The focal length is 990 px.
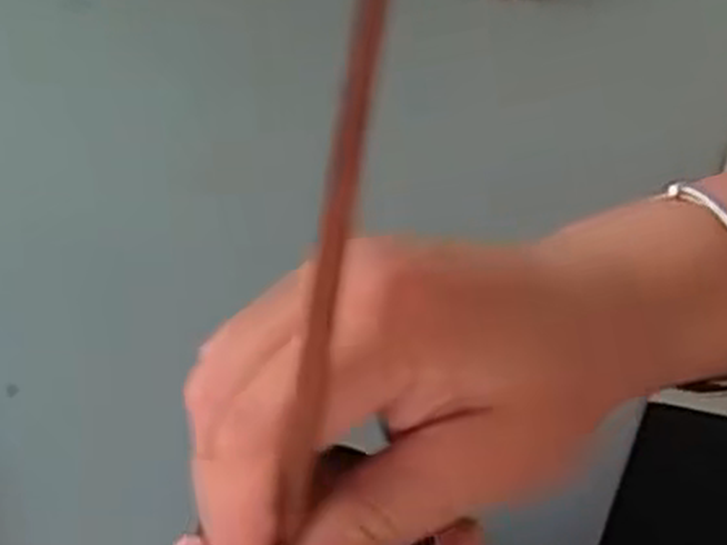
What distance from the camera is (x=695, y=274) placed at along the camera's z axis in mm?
285

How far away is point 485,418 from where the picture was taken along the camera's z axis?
0.808 feet

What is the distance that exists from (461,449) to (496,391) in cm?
1.7

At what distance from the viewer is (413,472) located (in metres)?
0.242

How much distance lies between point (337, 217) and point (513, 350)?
0.257 feet

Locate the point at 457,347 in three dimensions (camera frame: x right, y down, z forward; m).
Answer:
(0.022, 0.017, 0.240)

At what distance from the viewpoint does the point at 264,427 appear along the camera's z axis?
223 mm

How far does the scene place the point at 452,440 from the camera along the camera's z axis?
0.245 metres

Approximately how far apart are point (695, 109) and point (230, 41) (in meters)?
0.306

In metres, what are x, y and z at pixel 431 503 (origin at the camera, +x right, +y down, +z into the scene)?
(0.016, 0.054, 0.243)

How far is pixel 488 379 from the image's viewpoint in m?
0.242

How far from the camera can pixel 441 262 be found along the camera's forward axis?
0.247m

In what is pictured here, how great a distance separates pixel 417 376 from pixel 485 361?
0.018 meters

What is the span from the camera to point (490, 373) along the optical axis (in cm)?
24.2

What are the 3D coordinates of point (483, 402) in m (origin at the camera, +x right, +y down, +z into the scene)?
(0.028, 0.031, 0.244)

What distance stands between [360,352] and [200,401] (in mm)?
48

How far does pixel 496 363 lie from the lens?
0.243 metres
